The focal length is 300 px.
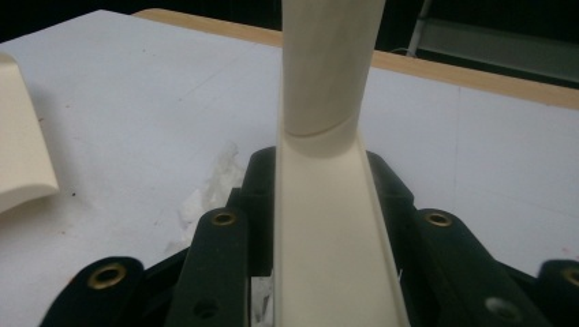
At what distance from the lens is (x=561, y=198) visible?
0.202m

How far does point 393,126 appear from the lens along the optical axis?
0.256 meters

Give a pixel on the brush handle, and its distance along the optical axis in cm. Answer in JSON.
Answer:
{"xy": [328, 205], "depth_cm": 7.9}

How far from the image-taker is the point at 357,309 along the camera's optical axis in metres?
0.060

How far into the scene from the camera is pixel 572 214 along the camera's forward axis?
7.55 inches

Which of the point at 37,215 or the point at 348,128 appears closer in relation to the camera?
the point at 348,128

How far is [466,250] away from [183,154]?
0.658ft

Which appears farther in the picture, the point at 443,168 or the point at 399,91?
the point at 399,91

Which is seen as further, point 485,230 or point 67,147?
point 67,147

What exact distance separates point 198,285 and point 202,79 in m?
0.284

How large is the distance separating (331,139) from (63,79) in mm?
325

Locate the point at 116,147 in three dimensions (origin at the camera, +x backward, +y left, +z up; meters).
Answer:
(-0.225, 0.131, 0.012)

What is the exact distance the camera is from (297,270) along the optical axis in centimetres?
6.7

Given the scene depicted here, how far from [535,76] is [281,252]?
1.764 meters

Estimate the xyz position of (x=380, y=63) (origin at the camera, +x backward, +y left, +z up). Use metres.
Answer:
(-0.382, -0.118, 0.129)

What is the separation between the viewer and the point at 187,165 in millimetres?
214

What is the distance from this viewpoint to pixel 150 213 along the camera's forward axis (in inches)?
7.21

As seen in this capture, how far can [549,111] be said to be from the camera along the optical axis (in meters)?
0.278
